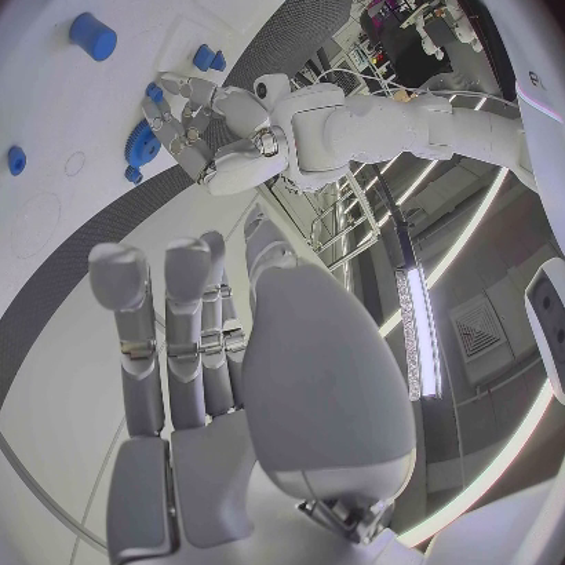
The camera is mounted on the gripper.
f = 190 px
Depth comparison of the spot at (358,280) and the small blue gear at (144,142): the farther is the spot at (358,280).
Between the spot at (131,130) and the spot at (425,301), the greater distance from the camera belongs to the spot at (425,301).
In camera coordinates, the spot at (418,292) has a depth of 54.2 cm.
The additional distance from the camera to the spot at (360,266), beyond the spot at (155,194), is 210.4 cm.
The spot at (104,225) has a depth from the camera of 21.5 cm.
